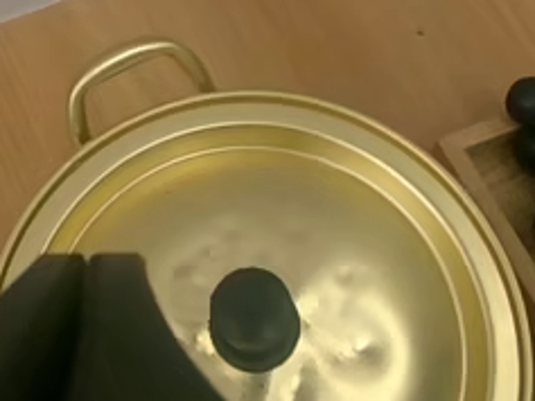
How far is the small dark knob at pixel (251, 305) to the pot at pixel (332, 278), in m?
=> 0.04 m
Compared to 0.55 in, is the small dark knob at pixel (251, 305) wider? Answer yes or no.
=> yes
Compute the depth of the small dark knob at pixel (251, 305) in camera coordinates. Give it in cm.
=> 25 cm
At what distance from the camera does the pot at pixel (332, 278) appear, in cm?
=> 28 cm
